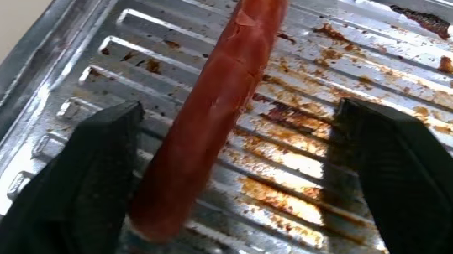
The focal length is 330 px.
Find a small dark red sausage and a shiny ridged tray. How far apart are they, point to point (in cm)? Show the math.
Small dark red sausage: pixel (217, 102), depth ≈ 9.5 cm
Shiny ridged tray: pixel (401, 41), depth ≈ 12.4 cm
Gap in the image plane ≈ 7.1 cm
Depth gap = 12.4 − 9.5 = 2.9 cm
Distance = √(gap in the image plane² + depth gap²) = √(7.1² + 2.9²) = 7.7 cm
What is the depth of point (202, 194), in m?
0.099
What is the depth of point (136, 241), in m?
0.093
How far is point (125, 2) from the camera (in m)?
0.137
